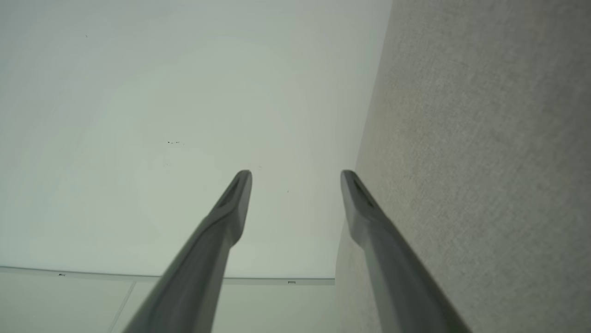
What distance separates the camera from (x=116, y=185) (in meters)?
0.772

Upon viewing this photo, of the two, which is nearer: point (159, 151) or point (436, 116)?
point (436, 116)

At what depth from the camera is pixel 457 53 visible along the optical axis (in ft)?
0.571

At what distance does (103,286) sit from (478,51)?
1.411 meters

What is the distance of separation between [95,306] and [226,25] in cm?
118.6

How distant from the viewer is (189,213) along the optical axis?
0.850 m

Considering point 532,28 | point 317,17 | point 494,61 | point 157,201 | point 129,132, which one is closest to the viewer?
point 532,28

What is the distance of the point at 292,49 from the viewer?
514 mm

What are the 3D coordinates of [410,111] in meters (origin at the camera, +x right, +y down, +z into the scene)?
(0.126, -0.057, 0.244)

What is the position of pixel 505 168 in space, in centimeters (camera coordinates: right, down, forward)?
(13.2, 0.3, 13.5)

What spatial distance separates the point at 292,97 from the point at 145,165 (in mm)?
522

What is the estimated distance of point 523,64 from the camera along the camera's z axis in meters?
0.123

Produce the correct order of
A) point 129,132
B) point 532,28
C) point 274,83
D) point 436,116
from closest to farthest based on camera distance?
point 532,28 < point 436,116 < point 274,83 < point 129,132

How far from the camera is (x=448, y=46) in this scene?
0.183 meters

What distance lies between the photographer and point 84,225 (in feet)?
2.978

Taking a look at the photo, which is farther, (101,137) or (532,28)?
(101,137)

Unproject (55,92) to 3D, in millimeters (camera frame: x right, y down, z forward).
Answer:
(-647, -193, 579)

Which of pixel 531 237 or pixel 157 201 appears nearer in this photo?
pixel 531 237

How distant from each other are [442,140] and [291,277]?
1109 millimetres

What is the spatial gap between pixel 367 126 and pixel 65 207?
114.4 centimetres

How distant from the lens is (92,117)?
24.50 inches

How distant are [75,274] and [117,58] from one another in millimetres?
1116

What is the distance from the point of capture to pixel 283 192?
77.5 centimetres
